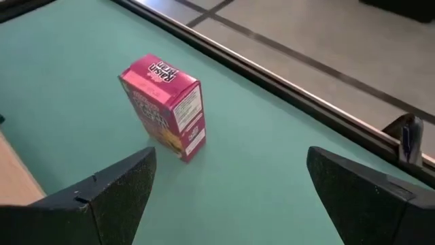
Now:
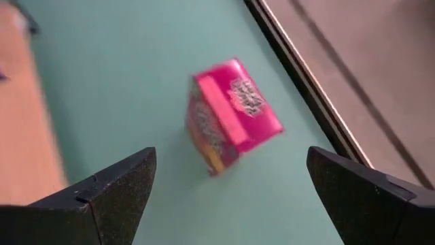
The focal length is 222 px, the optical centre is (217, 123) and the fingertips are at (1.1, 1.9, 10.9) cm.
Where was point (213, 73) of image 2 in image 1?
[132, 68]
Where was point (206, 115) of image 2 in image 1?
[142, 100]
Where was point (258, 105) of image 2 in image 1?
[174, 74]
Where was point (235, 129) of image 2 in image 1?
[161, 94]
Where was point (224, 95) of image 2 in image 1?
[145, 77]
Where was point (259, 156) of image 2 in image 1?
[220, 129]
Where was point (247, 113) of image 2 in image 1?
[166, 81]
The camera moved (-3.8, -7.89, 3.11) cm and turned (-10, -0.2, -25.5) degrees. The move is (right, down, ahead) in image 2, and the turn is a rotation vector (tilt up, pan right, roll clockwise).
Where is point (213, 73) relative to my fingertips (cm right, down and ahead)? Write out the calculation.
Same point in image 1: (132, 68)
Lens distortion: small
Without the rotation = (132, 68) rotated by (10, 0.2, 25.5) degrees = (170, -9)
Parallax in y = -9 - 73 = -82 px
Pixels from centre = -9 - 123 = -132 px
Depth = (focal length × move down - pixels from centre × move ahead) / parallax = (222 × (-7.89) - (-132) × 3.11) / (-82) = (-1751.58 - (-410.52)) / (-82) = -1341.06 / (-82) = 16.4 cm
Right of the camera = (x - centre x) × depth / focal length = (213 - 217) × 16.4 / 222 = -0.3 cm
Down from the camera = (y - centre y) × depth / focal length = (73 - 123) × 16.4 / 222 = -3.7 cm
Offset = (right, down, depth) - fingertips = (-0.3, -3.7, 16.4) - (1.1, 1.9, 10.9) = (-1.4, -5.6, 5.5) cm
Between the fingers? no
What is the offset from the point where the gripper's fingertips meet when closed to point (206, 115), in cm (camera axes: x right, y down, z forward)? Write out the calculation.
Same point in image 1: (142, 100)
Lens distortion: small
Without the rotation = (142, 100) rotated by (10, 0.2, 25.5) degrees = (166, 29)
Parallax in y = 29 - 115 = -86 px
Pixels from centre = 29 - 123 = -94 px
Depth = (focal length × move down - pixels from centre × move ahead) / parallax = (222 × (-7.89) - (-94) × 3.11) / (-86) = (-1751.58 - (-292.34)) / (-86) = -1459.24 / (-86) = 17.0 cm
Right of the camera = (x - centre x) × depth / focal length = (206 - 217) × 17.0 / 222 = -0.8 cm
Down from the camera = (y - centre y) × depth / focal length = (115 - 123) × 17.0 / 222 = -0.6 cm
Offset = (right, down, depth) - fingertips = (-0.8, -0.6, 17.0) - (1.1, 1.9, 10.9) = (-1.9, -2.5, 6.1) cm
Between the fingers? no
